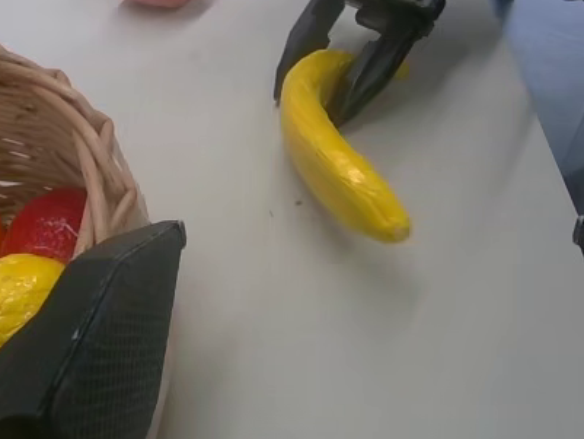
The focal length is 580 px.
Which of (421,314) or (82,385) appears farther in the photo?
(421,314)

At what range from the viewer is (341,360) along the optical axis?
0.24 metres

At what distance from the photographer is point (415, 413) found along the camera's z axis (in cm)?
23.2

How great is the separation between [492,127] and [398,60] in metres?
0.07

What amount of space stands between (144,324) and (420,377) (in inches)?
7.20

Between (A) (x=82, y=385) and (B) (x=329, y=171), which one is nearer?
(A) (x=82, y=385)

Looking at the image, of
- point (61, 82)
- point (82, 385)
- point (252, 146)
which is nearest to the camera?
point (82, 385)

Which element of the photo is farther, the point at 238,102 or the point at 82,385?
the point at 238,102

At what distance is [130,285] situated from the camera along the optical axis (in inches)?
3.03

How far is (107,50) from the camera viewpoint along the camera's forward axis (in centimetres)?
35.7

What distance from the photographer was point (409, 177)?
299 mm

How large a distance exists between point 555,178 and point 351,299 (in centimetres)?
13.1

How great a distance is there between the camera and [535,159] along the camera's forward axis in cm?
30.4

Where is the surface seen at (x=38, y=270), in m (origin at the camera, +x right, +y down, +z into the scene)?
(-0.078, 0.016, 0.181)

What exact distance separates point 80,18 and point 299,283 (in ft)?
0.80

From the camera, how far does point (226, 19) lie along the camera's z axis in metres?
0.37

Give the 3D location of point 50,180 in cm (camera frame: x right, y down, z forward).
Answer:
(-11.1, -1.8, 26.7)

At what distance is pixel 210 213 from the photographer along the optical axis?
0.946 ft

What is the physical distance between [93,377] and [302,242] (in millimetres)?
215

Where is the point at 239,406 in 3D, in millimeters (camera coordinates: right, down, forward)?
(-21, 75, 235)

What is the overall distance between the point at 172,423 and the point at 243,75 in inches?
7.95

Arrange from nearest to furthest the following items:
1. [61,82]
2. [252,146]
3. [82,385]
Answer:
[82,385], [61,82], [252,146]

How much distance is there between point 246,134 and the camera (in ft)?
1.04
